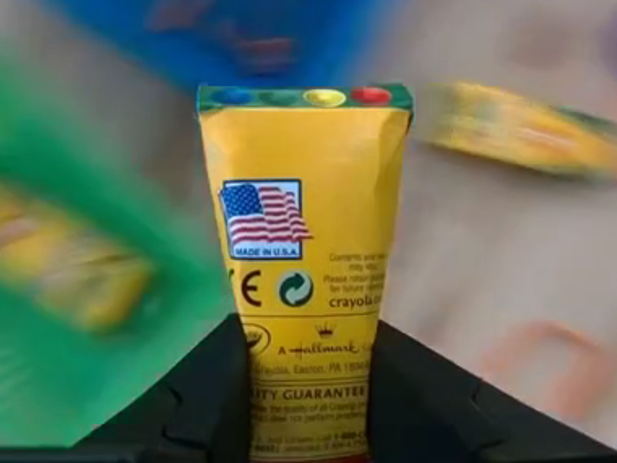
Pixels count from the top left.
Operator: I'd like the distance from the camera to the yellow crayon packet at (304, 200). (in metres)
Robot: 0.083
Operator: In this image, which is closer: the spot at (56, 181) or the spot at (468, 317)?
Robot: spot at (56, 181)
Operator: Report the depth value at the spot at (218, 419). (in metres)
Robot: 0.064
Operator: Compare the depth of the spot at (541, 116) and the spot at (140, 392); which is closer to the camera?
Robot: spot at (140, 392)
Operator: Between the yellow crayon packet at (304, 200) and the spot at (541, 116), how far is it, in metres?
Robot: 0.251
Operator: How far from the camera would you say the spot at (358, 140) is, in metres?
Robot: 0.083
